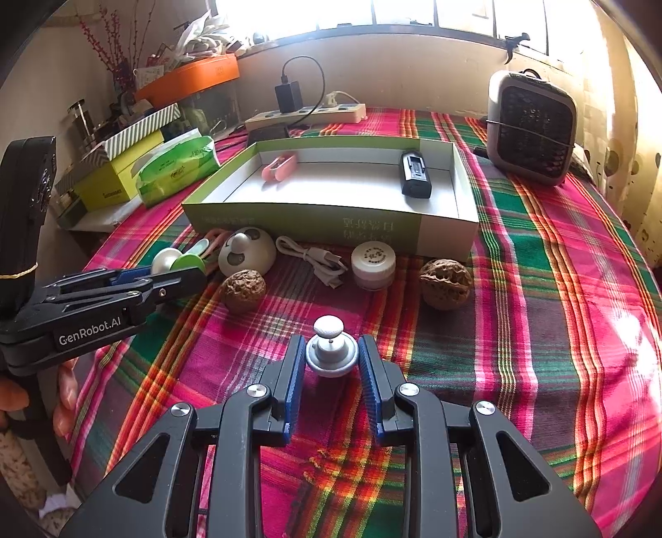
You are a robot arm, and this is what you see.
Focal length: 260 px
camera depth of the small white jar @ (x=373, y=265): 15 centimetres
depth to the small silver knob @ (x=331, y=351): 11 centimetres
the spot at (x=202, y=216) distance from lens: 20 centimetres
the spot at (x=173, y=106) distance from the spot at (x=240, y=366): 56 centimetres
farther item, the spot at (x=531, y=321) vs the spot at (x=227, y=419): the spot at (x=531, y=321)
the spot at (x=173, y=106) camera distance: 38 centimetres
